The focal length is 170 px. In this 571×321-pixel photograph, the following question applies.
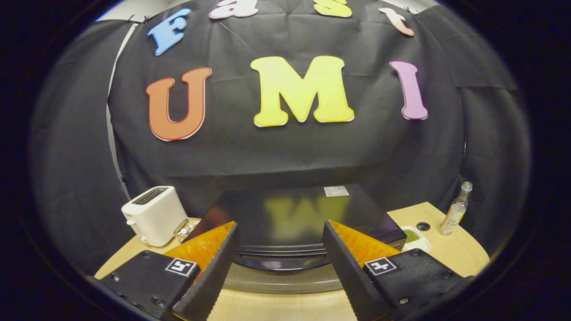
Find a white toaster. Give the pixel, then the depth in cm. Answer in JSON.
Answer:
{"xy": [154, 214], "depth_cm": 34.6}

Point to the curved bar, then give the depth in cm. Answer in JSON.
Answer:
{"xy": [277, 263], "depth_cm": 16.8}

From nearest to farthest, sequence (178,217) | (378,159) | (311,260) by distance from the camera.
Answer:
(311,260) → (178,217) → (378,159)

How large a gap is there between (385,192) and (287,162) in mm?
424

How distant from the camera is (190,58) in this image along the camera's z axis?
48.0 cm

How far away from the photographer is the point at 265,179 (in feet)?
1.838

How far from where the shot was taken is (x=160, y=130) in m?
0.519

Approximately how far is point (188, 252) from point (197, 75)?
66.6 cm

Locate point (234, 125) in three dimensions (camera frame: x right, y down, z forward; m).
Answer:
(-0.171, -0.134, 0.538)

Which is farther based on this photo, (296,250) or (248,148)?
(248,148)

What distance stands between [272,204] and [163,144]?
1.726 ft

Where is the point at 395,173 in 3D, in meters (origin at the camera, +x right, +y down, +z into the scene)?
(0.443, 0.063, 0.574)

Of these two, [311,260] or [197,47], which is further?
[197,47]

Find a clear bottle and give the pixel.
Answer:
(455,209)

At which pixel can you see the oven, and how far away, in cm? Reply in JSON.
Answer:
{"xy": [293, 219], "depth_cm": 25.6}

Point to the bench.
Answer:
(277,319)

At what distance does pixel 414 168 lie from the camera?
1.862 feet

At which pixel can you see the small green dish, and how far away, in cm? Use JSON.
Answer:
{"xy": [412, 236], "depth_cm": 32.8}

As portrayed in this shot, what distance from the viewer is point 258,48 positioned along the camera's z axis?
1.621 feet

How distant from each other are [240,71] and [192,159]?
40.1 centimetres

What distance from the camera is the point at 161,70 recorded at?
473mm

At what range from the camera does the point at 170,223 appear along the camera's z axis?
40.9 centimetres

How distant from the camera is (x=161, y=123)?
51.5cm
